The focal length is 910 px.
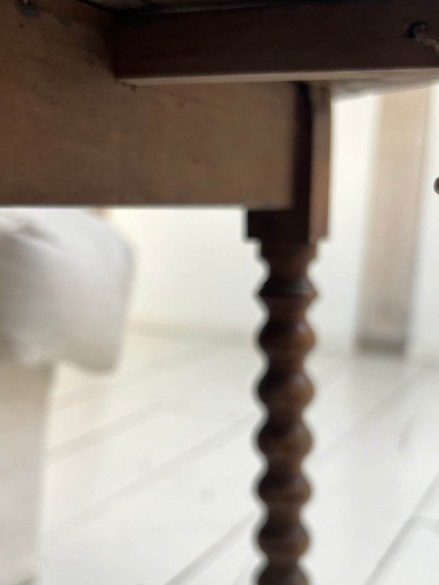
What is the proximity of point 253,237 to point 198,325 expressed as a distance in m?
2.51

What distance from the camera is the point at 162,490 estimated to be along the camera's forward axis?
1557 millimetres

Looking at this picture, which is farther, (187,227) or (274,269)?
(187,227)

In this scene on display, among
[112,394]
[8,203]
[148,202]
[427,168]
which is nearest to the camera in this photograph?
[8,203]

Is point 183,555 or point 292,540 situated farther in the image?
point 183,555

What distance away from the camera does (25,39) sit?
0.39 meters

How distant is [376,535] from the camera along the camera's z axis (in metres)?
1.40

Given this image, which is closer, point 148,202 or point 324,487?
point 148,202

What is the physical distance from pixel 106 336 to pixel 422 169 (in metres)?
1.94

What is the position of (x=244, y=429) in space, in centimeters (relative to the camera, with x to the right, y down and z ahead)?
(6, 30, 200)

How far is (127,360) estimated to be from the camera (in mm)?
2728

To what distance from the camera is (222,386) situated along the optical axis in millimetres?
2403

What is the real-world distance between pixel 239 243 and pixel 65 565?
193 cm

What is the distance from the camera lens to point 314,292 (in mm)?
637

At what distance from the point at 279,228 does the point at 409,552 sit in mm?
851

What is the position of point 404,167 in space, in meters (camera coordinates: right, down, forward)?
(0.56, -0.37, 2.81)

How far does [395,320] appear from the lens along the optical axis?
292 cm

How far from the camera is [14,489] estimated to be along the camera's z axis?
104cm

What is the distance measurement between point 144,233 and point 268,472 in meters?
2.63

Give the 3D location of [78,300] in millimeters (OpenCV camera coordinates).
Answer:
(-149, 8, 952)

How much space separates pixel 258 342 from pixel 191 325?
8.27 feet

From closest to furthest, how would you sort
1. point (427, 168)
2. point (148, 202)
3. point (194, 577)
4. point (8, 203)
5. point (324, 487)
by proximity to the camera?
1. point (8, 203)
2. point (148, 202)
3. point (194, 577)
4. point (324, 487)
5. point (427, 168)

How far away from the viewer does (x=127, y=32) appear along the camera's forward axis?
0.45 meters
